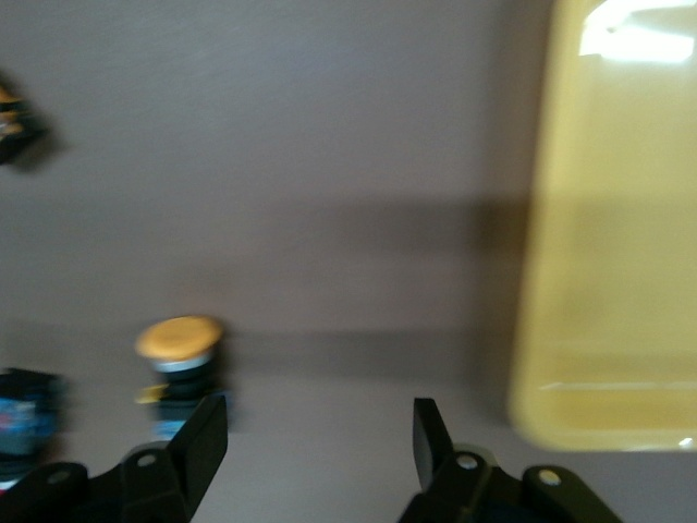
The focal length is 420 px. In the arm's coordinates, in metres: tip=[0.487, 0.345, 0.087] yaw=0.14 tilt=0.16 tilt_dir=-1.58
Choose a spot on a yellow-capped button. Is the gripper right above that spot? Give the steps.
Yellow-capped button: at (180, 354)
Spot straight below the gripper: (335, 320)
Offset right in the image ≈ -0.083 m
Offset up in the image ≈ -0.007 m
Image right, in the arm's axes = (cos(yaw), sin(yaw)) = (cos(0.14), sin(0.14)) = (0.990, 0.140)
Image up, in the arm's axes = (-sin(yaw), cos(yaw)) = (-0.140, 0.990)
Move = offset right × image right + offset up × image up = -0.083 × (0.990, 0.140) + (-0.007) × (-0.140, 0.990) = (-0.081, -0.019) m
New position = tip + move = (0.487, 0.345) + (-0.081, -0.019) = (0.406, 0.326) m
Length of the move = √((-0.081)² + (-0.019)²) = 0.083 m
Lined up (within 0.02 m)? 0.083 ≥ 0.02, so no
